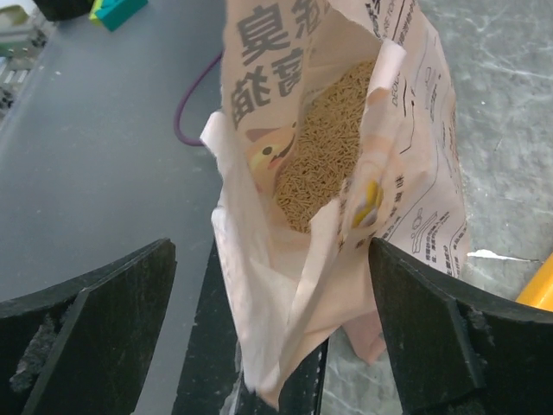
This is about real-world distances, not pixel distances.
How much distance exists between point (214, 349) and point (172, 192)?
16.8 cm

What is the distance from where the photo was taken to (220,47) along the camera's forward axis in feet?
1.43

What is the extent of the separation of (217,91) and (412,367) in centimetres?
37.4

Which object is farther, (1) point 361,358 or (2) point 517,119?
(2) point 517,119

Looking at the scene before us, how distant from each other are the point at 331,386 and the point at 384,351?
49 millimetres

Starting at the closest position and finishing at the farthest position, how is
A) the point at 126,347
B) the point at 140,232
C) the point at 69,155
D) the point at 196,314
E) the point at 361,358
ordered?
the point at 126,347 → the point at 361,358 → the point at 196,314 → the point at 140,232 → the point at 69,155

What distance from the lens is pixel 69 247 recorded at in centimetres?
36.9

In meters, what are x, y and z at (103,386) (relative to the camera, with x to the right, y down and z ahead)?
(-0.051, 0.051, 0.095)

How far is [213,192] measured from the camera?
350mm

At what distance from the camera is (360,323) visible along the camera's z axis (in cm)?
25.8

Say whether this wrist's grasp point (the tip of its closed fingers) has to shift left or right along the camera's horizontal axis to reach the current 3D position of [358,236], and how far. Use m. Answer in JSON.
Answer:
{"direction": "right", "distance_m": 0.034}

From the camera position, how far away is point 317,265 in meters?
0.12

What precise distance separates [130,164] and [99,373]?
340 millimetres

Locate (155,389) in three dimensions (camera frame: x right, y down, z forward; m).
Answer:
(-0.108, 0.156, 0.286)

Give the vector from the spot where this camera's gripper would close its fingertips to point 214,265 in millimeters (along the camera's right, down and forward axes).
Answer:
(-58, 37, 167)

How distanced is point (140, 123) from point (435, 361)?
418mm

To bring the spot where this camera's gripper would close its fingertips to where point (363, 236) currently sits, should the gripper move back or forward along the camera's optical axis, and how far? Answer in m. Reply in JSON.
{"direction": "back", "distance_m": 0.018}

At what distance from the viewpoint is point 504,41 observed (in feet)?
1.11

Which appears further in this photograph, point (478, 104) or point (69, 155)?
point (69, 155)

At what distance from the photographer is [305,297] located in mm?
118

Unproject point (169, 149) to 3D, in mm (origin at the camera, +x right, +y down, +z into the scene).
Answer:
(-129, -65, 388)

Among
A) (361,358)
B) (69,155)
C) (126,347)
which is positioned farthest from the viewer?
(69,155)

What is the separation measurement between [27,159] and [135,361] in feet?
1.49

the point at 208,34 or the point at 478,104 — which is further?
the point at 208,34

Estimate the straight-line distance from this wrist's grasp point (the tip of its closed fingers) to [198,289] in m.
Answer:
0.19

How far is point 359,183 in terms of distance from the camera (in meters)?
0.11

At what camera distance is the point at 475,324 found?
0.07m
